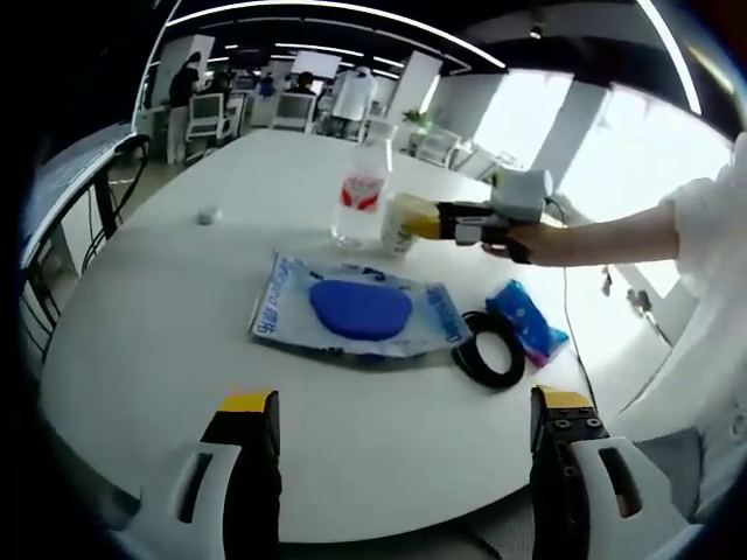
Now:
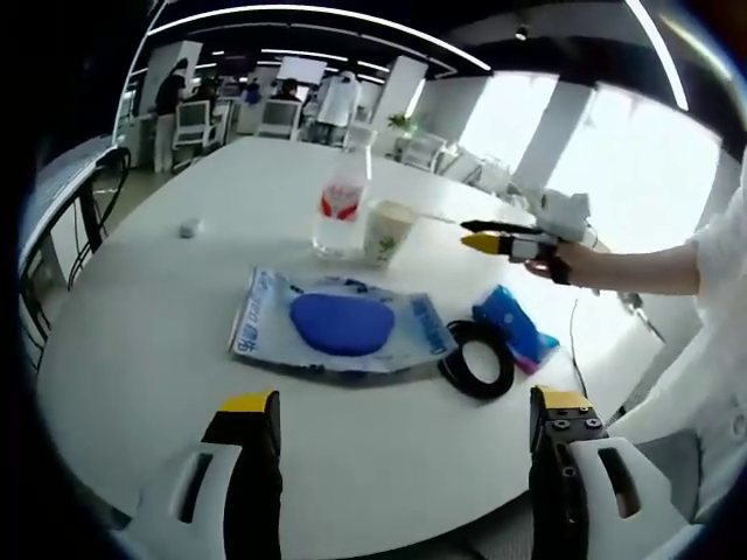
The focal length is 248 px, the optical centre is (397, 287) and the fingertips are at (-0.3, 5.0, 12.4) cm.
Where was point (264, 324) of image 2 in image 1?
[283, 308]
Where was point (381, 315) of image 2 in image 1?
[398, 302]
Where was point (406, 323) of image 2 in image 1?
[423, 311]
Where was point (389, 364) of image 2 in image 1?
[406, 349]
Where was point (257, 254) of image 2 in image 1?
[276, 242]
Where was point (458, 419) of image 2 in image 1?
[470, 407]
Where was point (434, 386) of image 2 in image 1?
[449, 373]
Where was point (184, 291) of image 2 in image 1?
[203, 275]
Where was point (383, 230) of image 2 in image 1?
[400, 222]
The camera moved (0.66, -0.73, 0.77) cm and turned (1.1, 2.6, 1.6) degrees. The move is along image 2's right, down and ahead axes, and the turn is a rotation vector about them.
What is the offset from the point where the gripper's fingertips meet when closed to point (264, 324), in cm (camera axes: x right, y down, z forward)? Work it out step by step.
Match in image 1: (283, 308)
Lens distortion: too large to triangulate
Depth ≈ 20.7 cm
Right of the camera ≈ -12.5 cm
Down from the camera ≈ 3.5 cm
Offset = (right, down, depth) - fingertips = (-12.5, 3.5, 20.7) - (-0.3, 5.0, 12.4) = (-12.2, -1.5, 8.3) cm
Would the fingertips close on that exact spot? no
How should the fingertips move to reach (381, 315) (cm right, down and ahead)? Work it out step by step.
Match in image 1: (398, 302)
Lens distortion: small
With the camera's turn undone = (398, 302) rotated by (-1.1, -2.6, -1.6) degrees = (387, 307)
Shift in y = 307 - 315 = -8 px, too small to triangulate
Depth ≈ 26.3 cm
Right of the camera = (x - centre x) * depth / focal length = (381 - 397) * 26.3 / 248 = -1.7 cm
Down from the camera = (y - centre y) * depth / focal length = (315 - 287) * 26.3 / 248 = 3.0 cm
Offset = (right, down, depth) - fingertips = (-1.7, 3.0, 26.3) - (-0.3, 5.0, 12.4) = (-1.4, -2.0, 13.9) cm
Would the fingertips close on that exact spot? no
